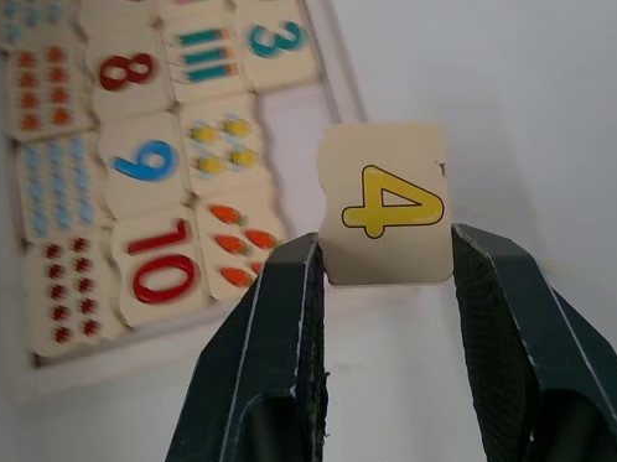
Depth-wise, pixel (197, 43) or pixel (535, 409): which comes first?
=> Pixel (535, 409)
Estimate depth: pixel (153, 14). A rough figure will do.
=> ~182 mm
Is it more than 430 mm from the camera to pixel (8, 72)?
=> No
